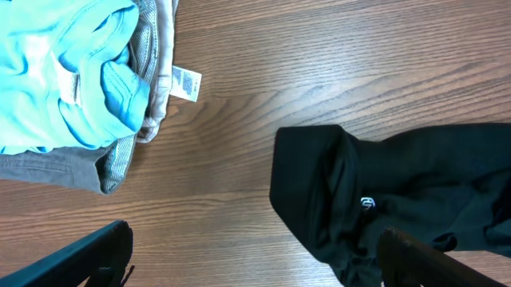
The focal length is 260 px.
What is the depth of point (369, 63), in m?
0.314
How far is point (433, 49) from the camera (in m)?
0.307
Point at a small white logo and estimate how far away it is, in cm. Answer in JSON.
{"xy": [368, 202], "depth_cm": 26.9}
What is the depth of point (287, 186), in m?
0.332
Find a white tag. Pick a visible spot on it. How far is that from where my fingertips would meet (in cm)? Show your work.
Where the fingertips would meet: pixel (253, 235), depth: about 9.5 cm
White tag: pixel (187, 79), depth: about 32.7 cm
Forward = object depth - fingertip depth = 32.7 - 9.5 = 23.2 cm
Right of the fingertips: about -8.6 cm
Down from the fingertips: about -11.5 cm
Total distance = sqrt(forward^2 + right^2 + down^2) = sqrt(23.2^2 + (-8.6)^2 + (-11.5)^2) = 27.3 cm
